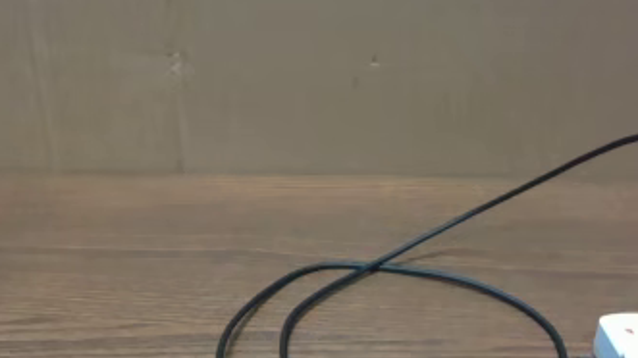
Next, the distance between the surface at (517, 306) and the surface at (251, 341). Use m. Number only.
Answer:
0.182
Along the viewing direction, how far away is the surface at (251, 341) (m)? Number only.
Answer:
0.401
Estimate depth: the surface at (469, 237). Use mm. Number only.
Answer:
525
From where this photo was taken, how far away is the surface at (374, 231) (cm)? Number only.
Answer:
53.5
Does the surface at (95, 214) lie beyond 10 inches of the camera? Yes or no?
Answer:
yes
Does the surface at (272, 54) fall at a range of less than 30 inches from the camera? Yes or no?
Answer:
yes
